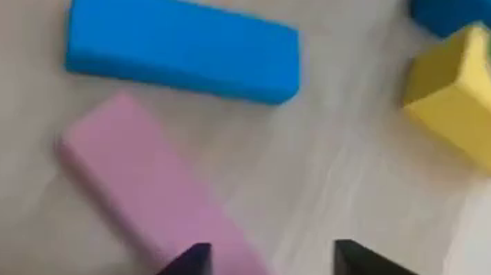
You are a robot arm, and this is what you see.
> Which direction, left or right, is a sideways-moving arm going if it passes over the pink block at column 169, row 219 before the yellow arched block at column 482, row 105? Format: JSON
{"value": "right"}
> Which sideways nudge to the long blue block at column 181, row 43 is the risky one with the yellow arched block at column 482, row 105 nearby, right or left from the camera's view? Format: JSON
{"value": "right"}
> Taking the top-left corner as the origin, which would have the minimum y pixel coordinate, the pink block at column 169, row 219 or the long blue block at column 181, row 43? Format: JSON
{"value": "the long blue block"}
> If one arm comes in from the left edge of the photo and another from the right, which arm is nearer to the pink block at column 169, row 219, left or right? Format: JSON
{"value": "left"}
